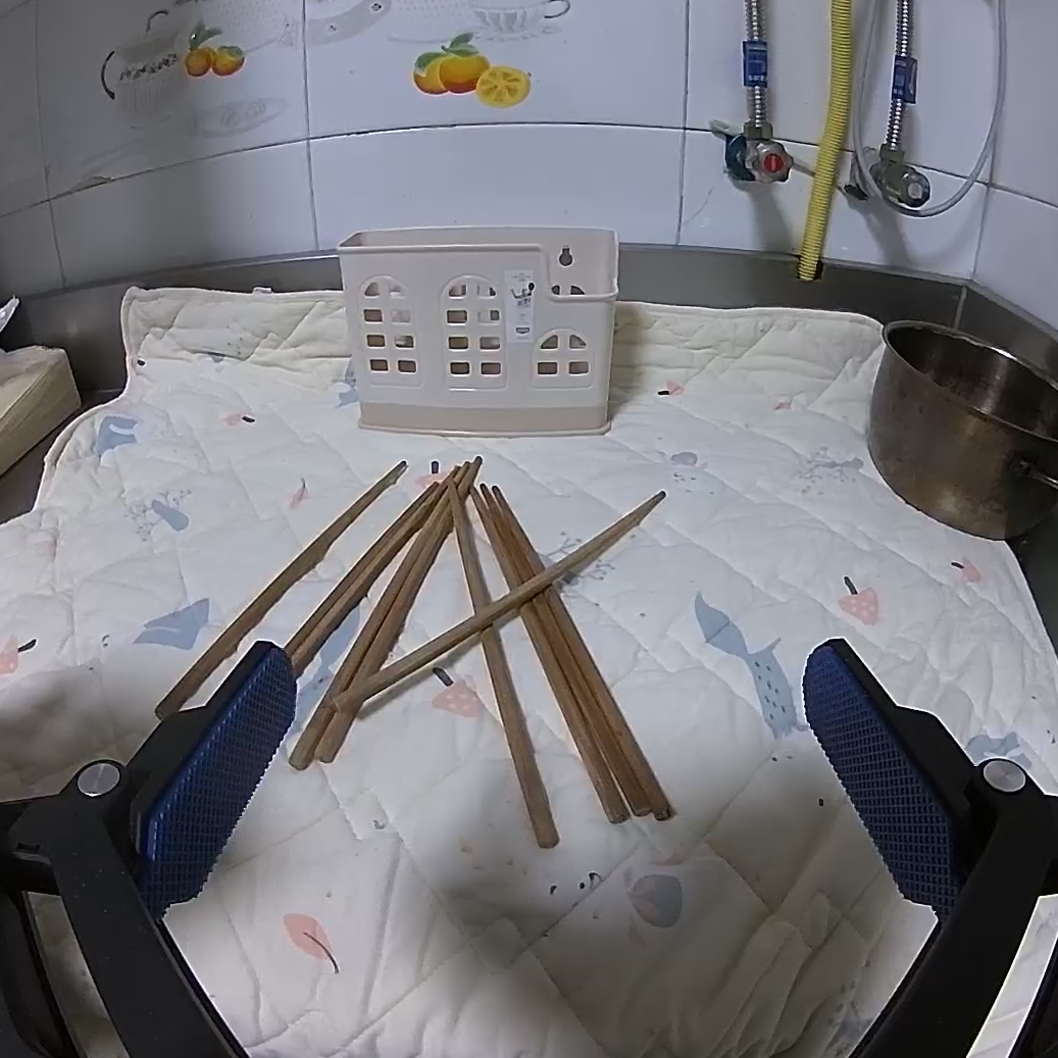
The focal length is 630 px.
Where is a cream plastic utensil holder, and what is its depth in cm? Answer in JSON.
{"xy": [474, 331], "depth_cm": 42.3}
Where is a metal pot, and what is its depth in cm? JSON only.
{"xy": [973, 433], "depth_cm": 32.1}
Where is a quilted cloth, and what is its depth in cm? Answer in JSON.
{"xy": [384, 935], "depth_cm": 16.9}
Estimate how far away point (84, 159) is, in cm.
46.4
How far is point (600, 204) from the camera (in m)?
0.516
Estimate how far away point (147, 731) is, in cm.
23.2
